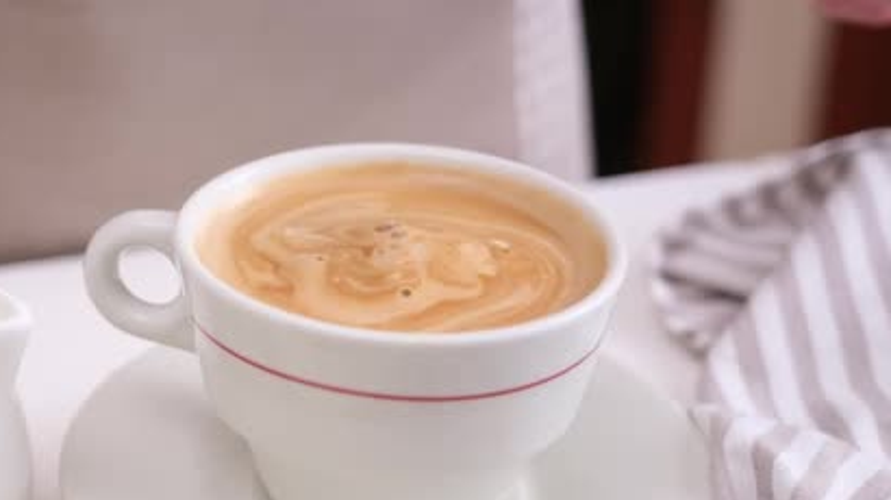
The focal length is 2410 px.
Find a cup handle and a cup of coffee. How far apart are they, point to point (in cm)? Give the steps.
Cup handle: pixel (116, 288), depth ≈ 59.5 cm
Cup of coffee: pixel (381, 327), depth ≈ 54.8 cm
Difference across the image ≈ 6.4 cm
Depth difference = 59.5 − 54.8 = 4.7 cm
Distance = √(difference across the image² + depth difference²) = √(6.4² + 4.7²) = 7.9 cm
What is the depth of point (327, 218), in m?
0.60
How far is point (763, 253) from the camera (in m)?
0.71
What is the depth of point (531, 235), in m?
0.59
